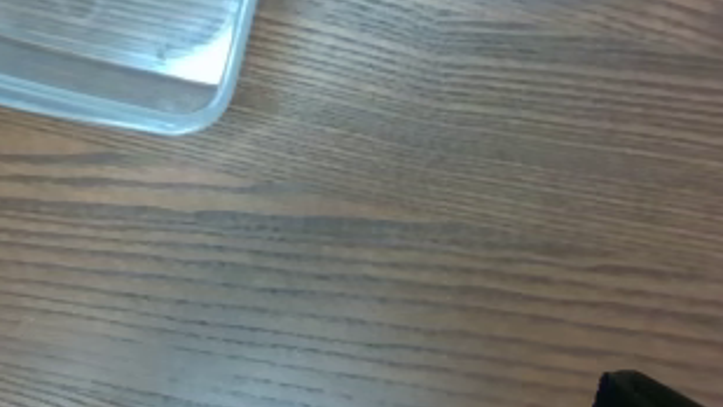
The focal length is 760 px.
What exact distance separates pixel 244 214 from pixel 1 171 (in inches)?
4.71

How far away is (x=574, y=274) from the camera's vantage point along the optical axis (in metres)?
0.355

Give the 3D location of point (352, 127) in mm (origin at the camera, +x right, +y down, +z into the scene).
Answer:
(-5, -34, 342)

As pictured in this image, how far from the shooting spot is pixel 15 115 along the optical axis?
337 millimetres

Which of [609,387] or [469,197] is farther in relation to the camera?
[469,197]

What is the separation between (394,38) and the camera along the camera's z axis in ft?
1.104

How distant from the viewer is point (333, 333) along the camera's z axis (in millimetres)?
358

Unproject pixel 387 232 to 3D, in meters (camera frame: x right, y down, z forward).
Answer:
(0.010, 0.013, 0.350)

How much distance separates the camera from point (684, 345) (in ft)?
1.185

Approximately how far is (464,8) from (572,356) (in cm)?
15.9

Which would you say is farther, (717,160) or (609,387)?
(717,160)

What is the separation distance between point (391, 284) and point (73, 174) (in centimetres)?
15.6

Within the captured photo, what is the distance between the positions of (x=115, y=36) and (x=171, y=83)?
1.35 inches

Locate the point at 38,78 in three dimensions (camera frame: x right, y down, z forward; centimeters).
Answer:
(-14.8, -5.7, 32.7)

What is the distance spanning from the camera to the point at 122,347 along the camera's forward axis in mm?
357

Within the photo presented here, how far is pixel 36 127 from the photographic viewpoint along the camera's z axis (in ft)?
1.109

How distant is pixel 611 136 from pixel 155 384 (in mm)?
234

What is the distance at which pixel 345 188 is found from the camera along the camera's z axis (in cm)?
34.7

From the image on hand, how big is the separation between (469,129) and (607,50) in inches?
2.57

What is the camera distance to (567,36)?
33.8cm

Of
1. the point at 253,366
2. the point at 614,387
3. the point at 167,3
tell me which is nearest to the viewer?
the point at 614,387

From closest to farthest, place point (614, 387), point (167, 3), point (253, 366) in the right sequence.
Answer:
point (614, 387), point (167, 3), point (253, 366)

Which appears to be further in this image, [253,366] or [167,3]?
[253,366]
